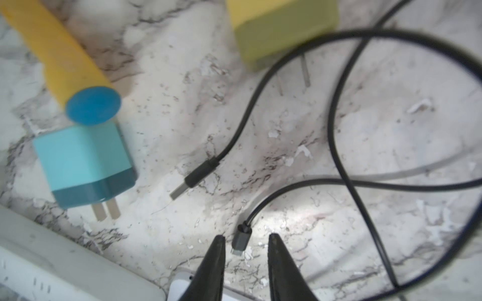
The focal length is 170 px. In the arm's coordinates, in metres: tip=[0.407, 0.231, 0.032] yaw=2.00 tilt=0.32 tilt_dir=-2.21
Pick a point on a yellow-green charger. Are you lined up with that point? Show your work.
Yellow-green charger: pixel (281, 28)
Spot straight below the gripper: (247, 223)
Error right in the picture ≈ 0.017 m
Error up in the picture ≈ 0.099 m
Picture right, in the arm's axes = (cos(yaw), sin(yaw)) = (cos(2.00), sin(2.00)) = (-0.416, 0.909)
Picture up, in the arm's axes = (-sin(yaw), cos(yaw)) = (-0.909, -0.416)
Move = error right · picture right + error up · picture up = 0.017 · (-0.416, 0.909) + 0.099 · (-0.909, -0.416) = (-0.097, -0.026) m
Target = tip + move = (0.407, 0.231) + (-0.097, -0.026) = (0.310, 0.205) m
Length of the move = √((-0.097)² + (-0.026)²) = 0.100 m
Lined up (within 0.02 m)? 0.100 ≥ 0.02, so no
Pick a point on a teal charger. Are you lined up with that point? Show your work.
Teal charger: pixel (83, 161)
Spot straight below the gripper: (247, 223)
Error right in the picture ≈ -0.091 m
Error up in the picture ≈ 0.043 m
Picture right, in the arm's axes = (cos(yaw), sin(yaw)) = (cos(2.00), sin(2.00)) = (-0.416, 0.909)
Picture up, in the arm's axes = (-sin(yaw), cos(yaw)) = (-0.909, -0.416)
Move = error right · picture right + error up · picture up = -0.091 · (-0.416, 0.909) + 0.043 · (-0.909, -0.416) = (-0.001, -0.101) m
Target = tip + move = (0.407, 0.231) + (-0.001, -0.101) = (0.406, 0.130) m
Length of the move = √((-0.001)² + (-0.101)²) = 0.101 m
Lined up (within 0.02 m)? 0.101 ≥ 0.02, so no
